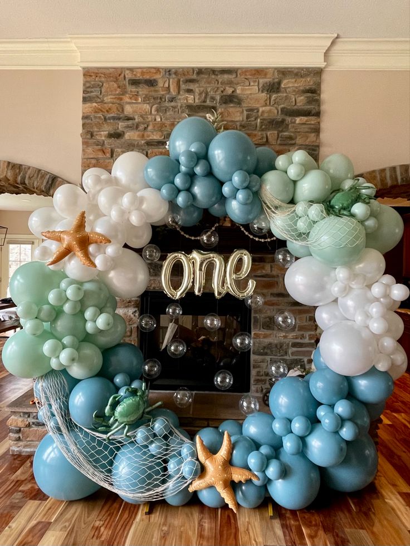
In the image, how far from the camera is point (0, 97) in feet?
9.86

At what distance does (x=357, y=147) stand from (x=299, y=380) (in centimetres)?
175

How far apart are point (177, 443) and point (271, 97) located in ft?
7.63

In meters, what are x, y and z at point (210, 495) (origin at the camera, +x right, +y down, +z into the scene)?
(0.03, 1.07, 1.95)

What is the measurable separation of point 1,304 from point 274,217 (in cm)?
612

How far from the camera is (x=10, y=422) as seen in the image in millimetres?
2570

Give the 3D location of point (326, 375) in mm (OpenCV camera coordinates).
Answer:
(593, 499, 1980)

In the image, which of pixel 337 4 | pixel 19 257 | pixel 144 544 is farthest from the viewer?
pixel 19 257

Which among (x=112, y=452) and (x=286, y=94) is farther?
(x=286, y=94)

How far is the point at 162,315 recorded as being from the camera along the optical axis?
3.46m

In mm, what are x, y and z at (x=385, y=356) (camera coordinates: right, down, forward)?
(874, 404, 1967)

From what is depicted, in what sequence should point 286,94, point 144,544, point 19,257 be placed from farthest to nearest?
point 19,257, point 286,94, point 144,544

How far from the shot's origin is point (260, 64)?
283 cm

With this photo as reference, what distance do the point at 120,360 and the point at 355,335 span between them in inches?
46.0

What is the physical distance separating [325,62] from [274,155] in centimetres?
114

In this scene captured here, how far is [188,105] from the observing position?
9.45 ft

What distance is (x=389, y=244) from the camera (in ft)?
6.86

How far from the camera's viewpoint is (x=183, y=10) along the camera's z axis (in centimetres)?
245

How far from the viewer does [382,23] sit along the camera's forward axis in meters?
2.52

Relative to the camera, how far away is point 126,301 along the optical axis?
3.08 m

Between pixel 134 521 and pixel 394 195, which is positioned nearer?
pixel 134 521

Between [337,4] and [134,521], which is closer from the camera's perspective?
[134,521]

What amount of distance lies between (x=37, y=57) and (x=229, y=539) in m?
3.24
